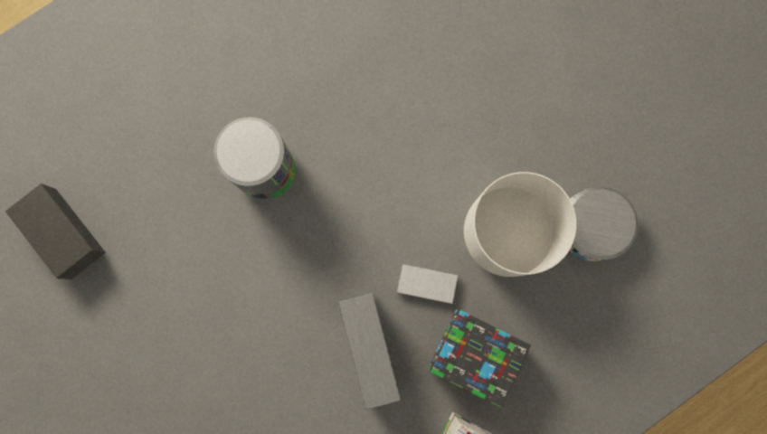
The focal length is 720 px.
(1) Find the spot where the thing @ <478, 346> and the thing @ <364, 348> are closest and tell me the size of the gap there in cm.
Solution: 4.0 cm
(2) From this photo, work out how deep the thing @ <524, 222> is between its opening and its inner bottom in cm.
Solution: 9.3 cm
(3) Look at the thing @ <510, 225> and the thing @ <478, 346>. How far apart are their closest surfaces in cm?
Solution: 5.7 cm
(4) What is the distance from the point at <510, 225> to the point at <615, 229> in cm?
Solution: 11.9 cm
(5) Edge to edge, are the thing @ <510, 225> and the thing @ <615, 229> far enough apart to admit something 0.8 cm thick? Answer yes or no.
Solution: No
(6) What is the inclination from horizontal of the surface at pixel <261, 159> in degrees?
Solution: 0°
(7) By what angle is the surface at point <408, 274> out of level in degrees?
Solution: 0°
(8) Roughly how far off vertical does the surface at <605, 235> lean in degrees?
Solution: 90°
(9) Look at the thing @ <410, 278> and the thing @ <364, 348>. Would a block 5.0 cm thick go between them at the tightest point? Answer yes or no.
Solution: No
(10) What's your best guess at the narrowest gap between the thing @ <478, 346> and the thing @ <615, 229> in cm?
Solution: 12.1 cm
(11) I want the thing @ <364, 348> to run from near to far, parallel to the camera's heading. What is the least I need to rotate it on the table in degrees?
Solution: 16°
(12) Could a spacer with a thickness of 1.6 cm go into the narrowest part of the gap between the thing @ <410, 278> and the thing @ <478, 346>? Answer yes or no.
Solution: No
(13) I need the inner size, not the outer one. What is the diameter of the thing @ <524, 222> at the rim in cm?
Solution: 10.7 cm
